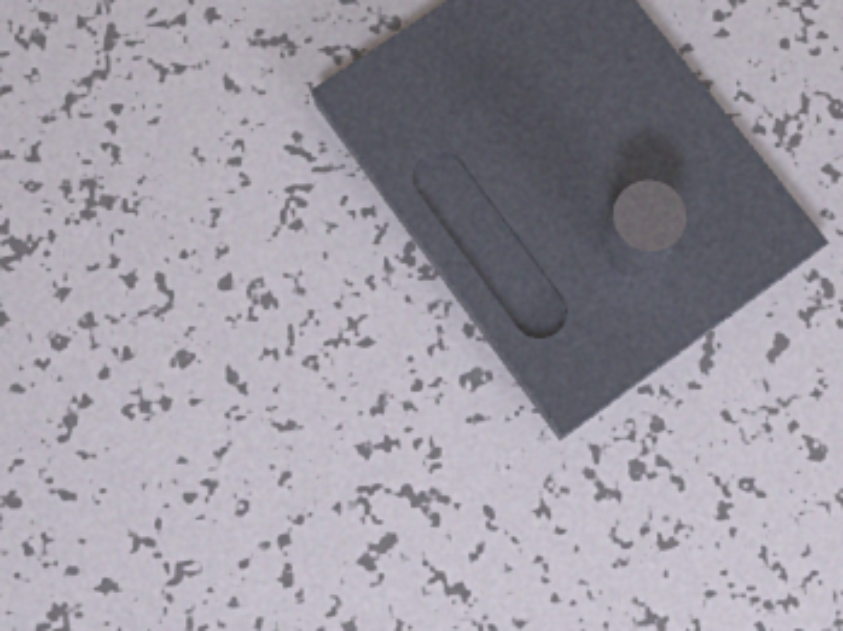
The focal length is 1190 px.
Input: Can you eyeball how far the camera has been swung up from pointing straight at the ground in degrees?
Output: 11
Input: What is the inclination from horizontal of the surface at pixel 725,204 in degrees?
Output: 0
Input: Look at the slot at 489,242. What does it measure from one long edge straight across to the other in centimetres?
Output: 1.6
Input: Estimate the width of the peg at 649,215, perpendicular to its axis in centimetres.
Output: 2.0
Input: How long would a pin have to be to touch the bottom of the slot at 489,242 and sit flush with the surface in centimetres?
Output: 0.5
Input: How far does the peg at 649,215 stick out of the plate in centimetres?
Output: 3.1
